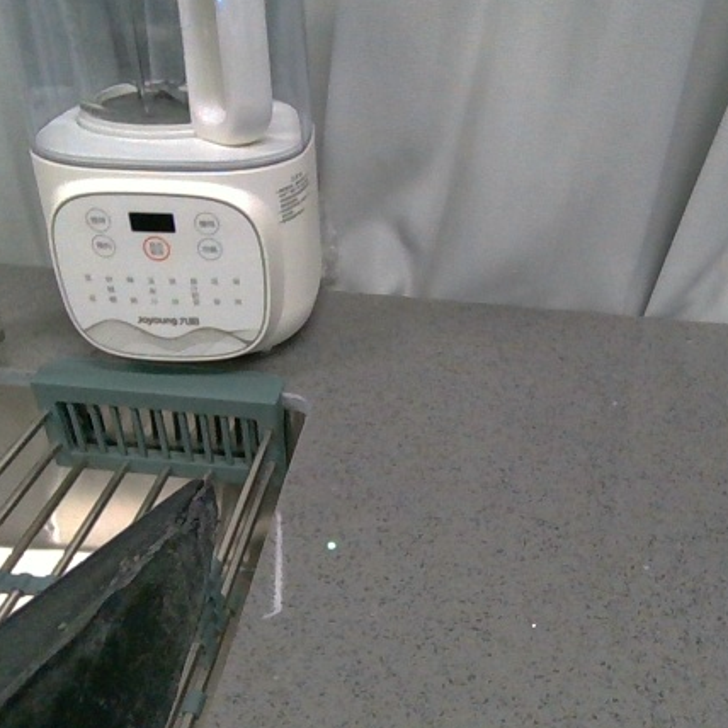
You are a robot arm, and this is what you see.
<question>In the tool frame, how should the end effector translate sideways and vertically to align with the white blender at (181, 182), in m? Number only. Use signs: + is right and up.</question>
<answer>[-0.174, -0.045]</answer>
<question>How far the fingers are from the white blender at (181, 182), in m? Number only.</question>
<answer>0.420</answer>
